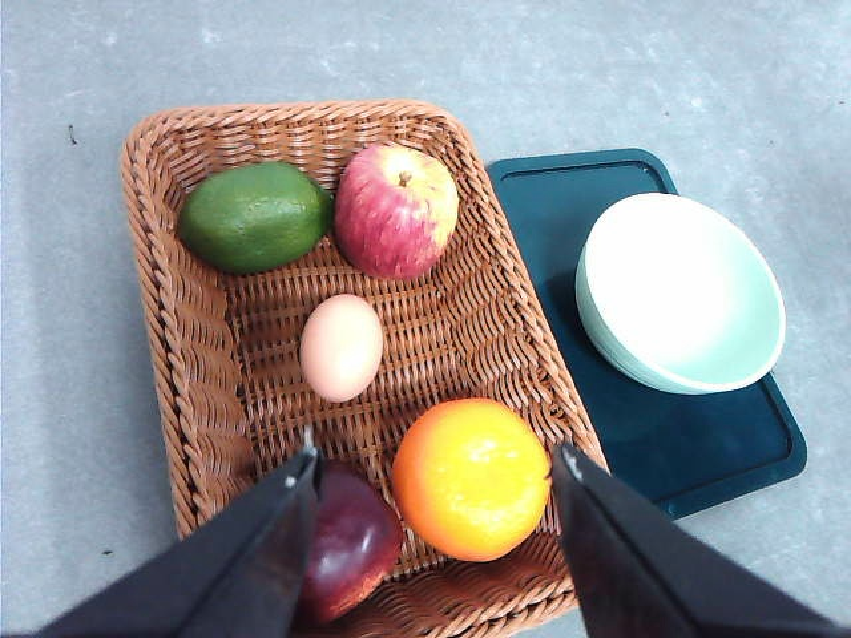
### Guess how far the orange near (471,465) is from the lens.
The depth is 28.3 cm.

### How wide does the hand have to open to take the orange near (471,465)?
It measures about 7.6 cm.

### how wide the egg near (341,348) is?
Something like 4.3 cm.

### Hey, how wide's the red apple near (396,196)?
6.7 cm wide.

